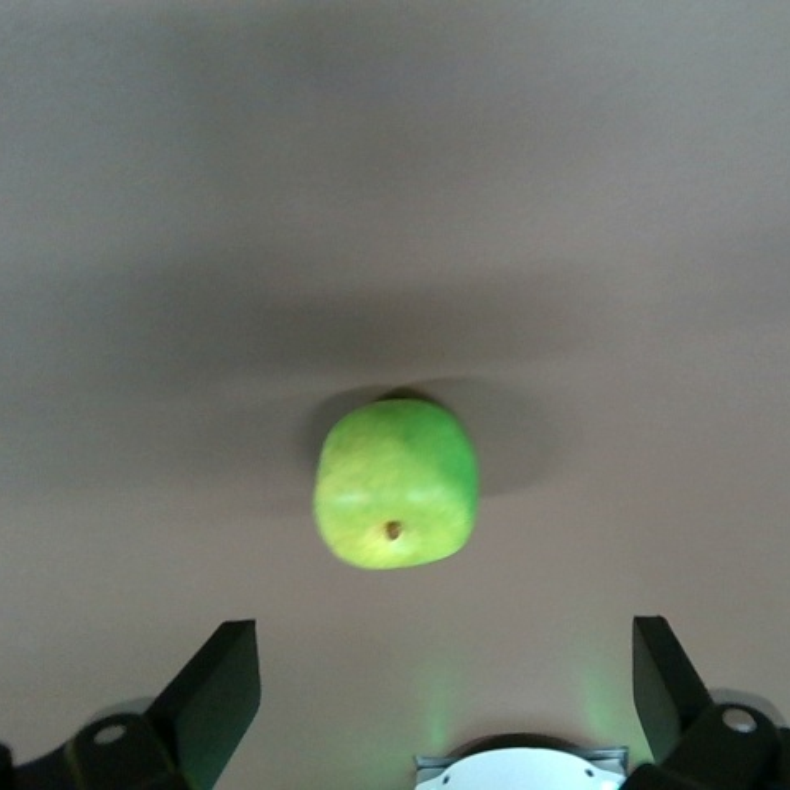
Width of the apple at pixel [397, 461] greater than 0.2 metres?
No

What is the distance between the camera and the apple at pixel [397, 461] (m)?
About 0.28 metres

